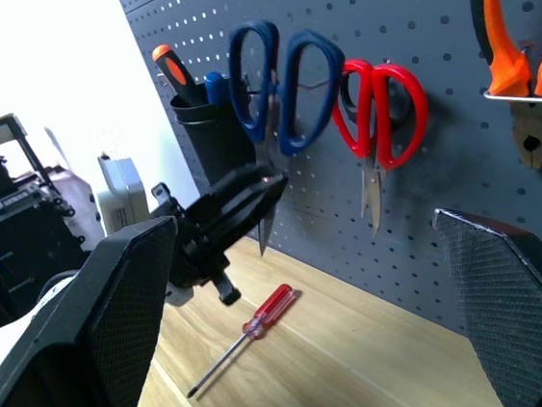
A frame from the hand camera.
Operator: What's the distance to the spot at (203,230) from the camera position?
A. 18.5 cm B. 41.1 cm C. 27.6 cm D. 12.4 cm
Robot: C
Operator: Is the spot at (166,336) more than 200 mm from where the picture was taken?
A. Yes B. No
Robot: A
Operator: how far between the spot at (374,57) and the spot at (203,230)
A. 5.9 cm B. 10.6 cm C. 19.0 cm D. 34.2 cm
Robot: C
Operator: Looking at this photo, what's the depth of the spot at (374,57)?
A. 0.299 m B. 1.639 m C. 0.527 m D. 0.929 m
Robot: A
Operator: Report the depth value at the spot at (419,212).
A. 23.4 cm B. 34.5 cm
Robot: B
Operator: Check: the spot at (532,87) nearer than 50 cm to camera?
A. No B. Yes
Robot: B
